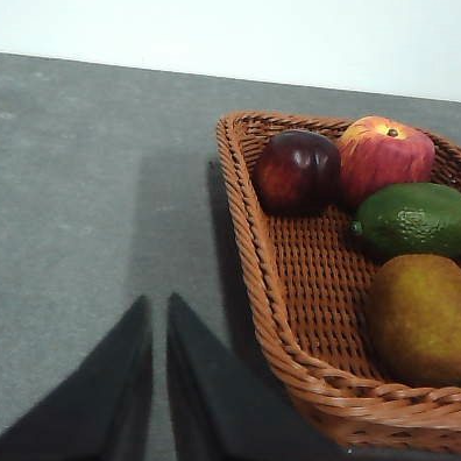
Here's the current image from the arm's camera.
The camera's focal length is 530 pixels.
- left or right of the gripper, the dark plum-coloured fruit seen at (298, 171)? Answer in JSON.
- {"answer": "right"}
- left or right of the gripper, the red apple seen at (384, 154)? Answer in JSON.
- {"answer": "right"}
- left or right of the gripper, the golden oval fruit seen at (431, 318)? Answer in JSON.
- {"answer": "right"}
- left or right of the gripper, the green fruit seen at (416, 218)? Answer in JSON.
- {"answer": "right"}
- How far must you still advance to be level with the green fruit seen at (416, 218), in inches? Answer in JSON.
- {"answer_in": 7.9}
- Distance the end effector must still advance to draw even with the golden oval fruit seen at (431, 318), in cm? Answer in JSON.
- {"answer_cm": 11.6}
